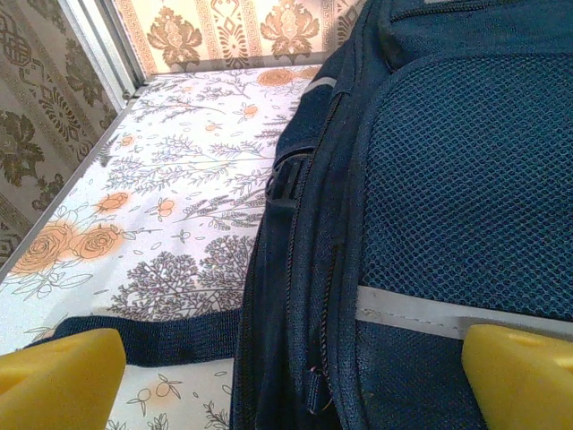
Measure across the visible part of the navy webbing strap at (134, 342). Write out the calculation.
Real size ≈ 2.4 cm
Edge pixels: (134, 321), (136, 364)
Size in pixels = √((136 − 134)² + (364 − 321)²) = 43 px
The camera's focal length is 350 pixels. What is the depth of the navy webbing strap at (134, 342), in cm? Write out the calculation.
Depth = focal length × real size / size in pixels = 350 × 2.4 / 43 = 19.5 cm
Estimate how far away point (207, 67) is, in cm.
44.4
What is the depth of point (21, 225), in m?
0.316
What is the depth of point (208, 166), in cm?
28.2
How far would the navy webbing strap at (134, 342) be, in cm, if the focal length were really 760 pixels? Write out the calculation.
Depth = focal length × real size / size in pixels = 760 × 2.4 / 43 = 42.4 cm
